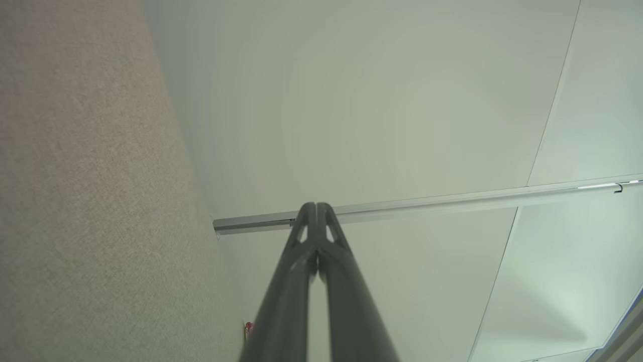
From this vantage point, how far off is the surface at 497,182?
about 76.2 centimetres

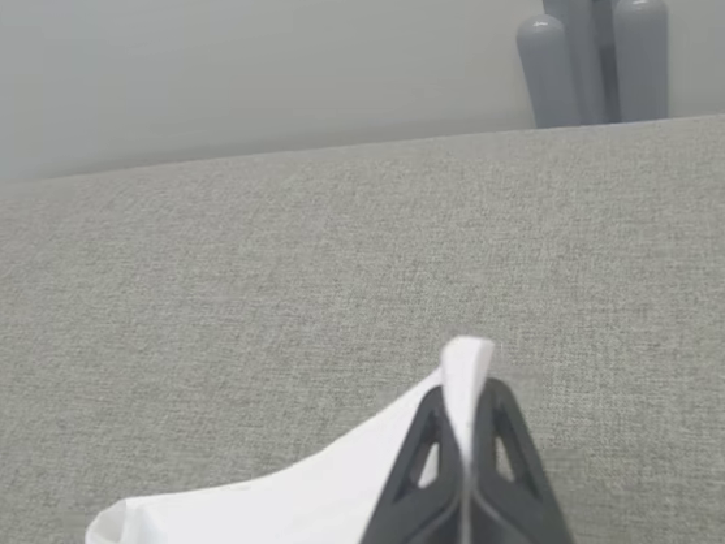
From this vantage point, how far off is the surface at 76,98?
about 71.3 centimetres

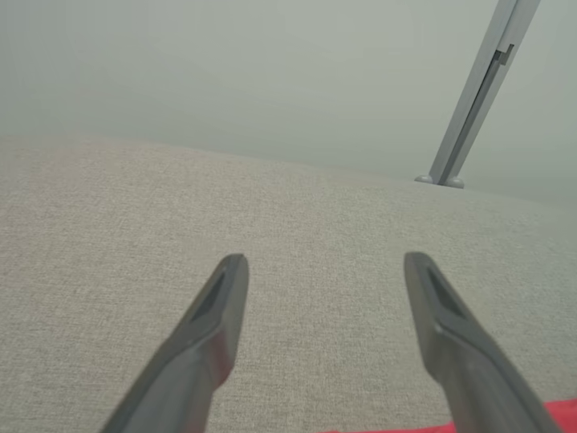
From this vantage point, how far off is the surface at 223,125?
about 72.1 centimetres

